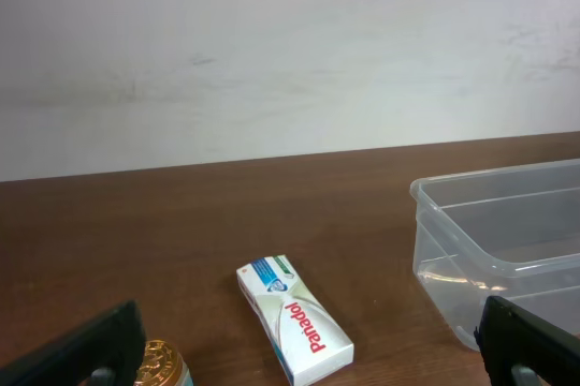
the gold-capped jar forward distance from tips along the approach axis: 7.0cm
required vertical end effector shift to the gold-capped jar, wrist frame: 11.7cm down
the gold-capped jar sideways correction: 9.0cm to the left
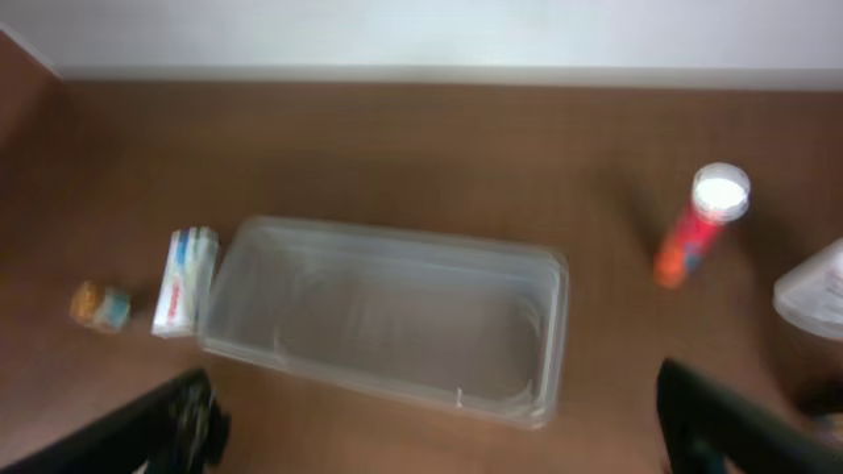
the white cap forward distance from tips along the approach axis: 22.9cm
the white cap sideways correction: 22.1cm to the right
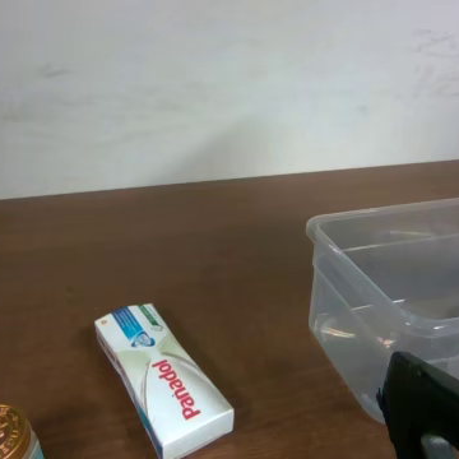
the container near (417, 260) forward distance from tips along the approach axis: 24.2cm
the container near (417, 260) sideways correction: 20.3cm to the right
